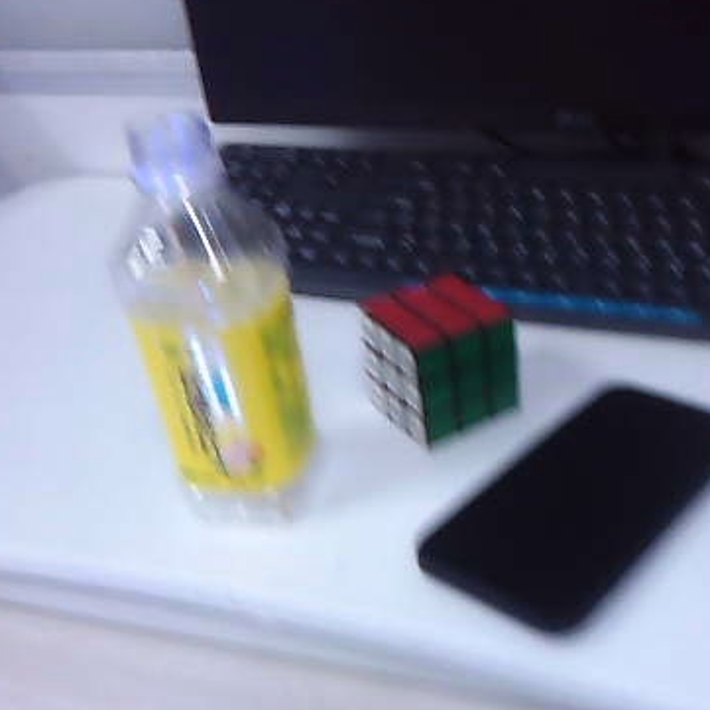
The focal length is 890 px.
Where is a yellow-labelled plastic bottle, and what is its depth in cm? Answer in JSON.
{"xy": [203, 262], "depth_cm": 33.4}
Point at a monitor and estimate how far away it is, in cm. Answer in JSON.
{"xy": [671, 52], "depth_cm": 52.9}
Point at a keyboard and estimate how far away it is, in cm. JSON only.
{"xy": [675, 248], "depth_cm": 53.1}
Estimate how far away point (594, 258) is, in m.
0.539
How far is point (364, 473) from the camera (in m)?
0.431
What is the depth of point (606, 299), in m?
0.519
